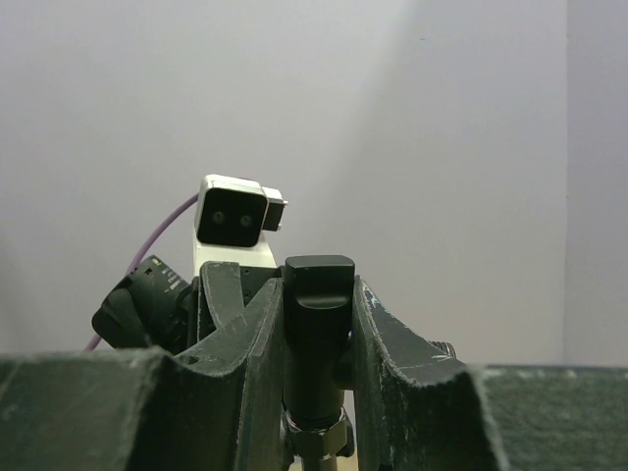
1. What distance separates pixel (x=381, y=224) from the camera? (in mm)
680
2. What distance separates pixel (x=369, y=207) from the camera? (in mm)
671
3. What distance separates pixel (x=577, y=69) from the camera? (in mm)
695
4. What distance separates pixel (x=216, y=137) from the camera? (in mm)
602
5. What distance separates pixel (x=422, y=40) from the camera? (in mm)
653
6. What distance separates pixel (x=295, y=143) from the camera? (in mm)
629
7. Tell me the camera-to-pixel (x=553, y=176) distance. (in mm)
745
